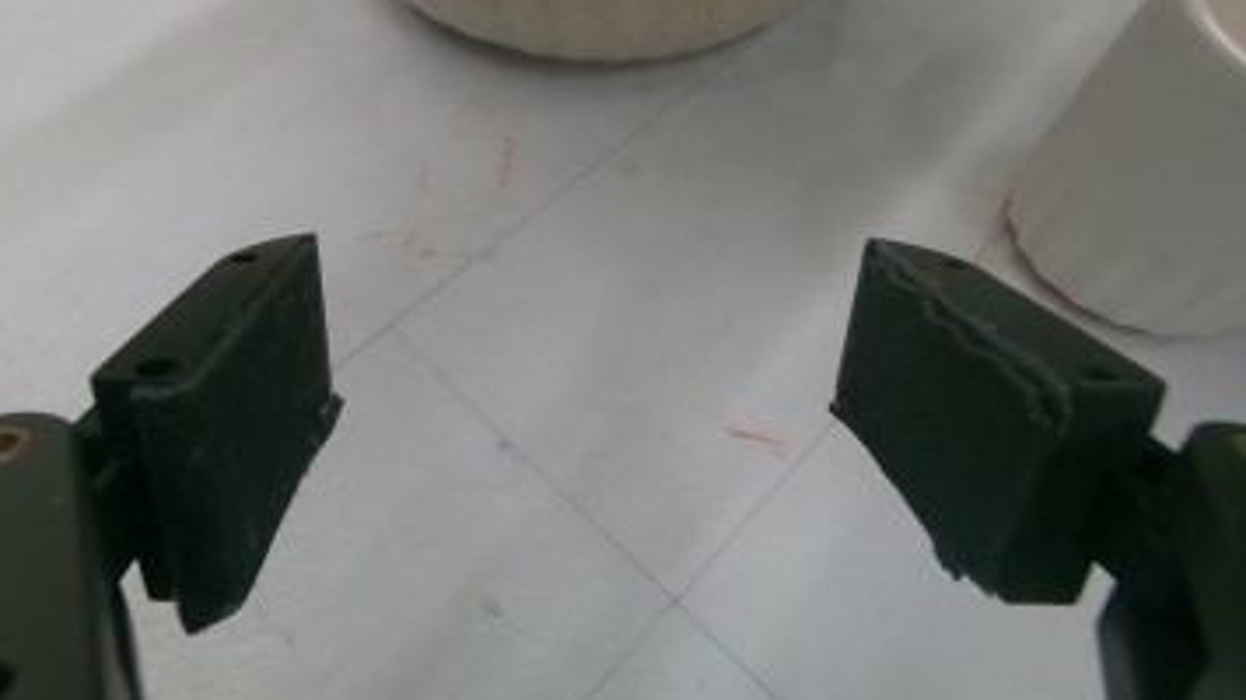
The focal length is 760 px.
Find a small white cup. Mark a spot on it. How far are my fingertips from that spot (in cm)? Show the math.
Where the fingertips would meet: pixel (569, 324), depth ≈ 10.8 cm
Small white cup: pixel (1146, 187), depth ≈ 15.4 cm
Forward = object depth - fingertip depth = 15.4 - 10.8 = 4.6 cm
Right of the fingertips ≈ 12.0 cm
Down from the fingertips ≈ -3.0 cm
Straight-line distance = √(forward² + right² + down²) = √(4.6² + 12.0² + (-3.0)²) = 13.2 cm
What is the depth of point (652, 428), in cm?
17.3
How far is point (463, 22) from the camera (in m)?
0.217
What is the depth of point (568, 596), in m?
0.155
